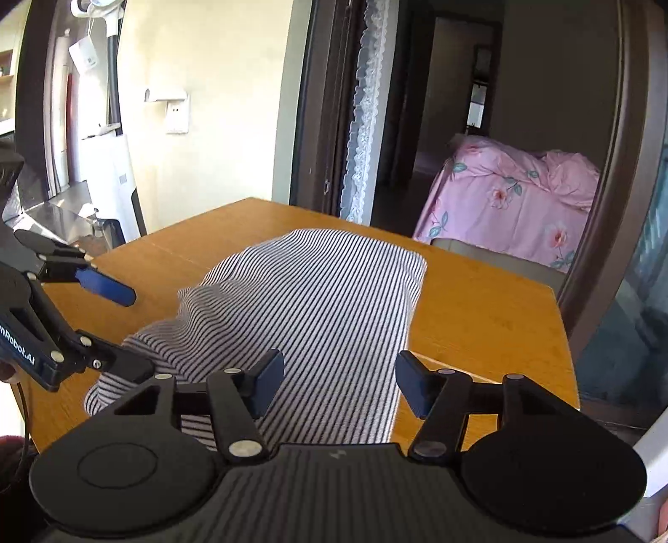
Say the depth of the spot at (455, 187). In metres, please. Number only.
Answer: 1.17
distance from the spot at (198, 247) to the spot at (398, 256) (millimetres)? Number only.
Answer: 274
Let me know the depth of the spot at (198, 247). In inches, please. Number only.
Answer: 16
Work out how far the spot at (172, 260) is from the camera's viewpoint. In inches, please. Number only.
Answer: 15
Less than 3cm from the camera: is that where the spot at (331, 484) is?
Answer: No
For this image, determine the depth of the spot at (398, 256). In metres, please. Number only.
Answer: 0.33
